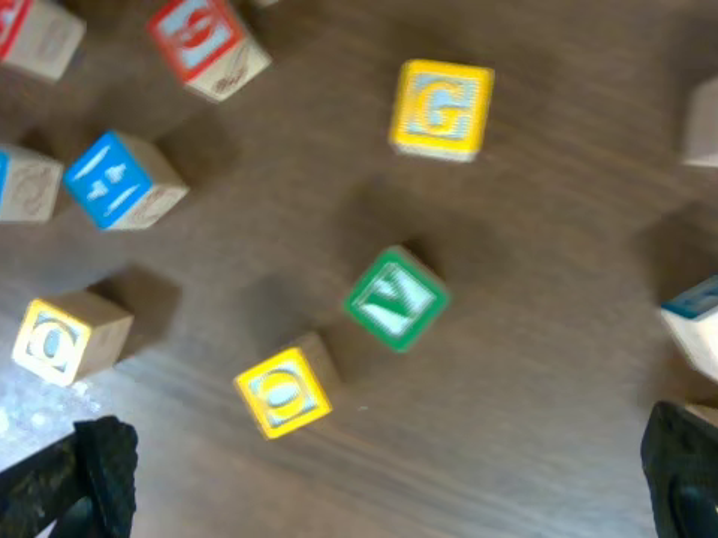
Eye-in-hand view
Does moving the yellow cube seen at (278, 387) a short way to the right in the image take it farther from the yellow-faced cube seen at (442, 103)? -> no
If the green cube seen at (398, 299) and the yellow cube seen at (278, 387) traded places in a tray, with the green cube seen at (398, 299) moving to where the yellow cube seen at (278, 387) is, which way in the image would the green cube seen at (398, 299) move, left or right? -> left
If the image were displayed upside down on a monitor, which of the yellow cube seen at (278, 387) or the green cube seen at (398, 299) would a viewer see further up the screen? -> the yellow cube
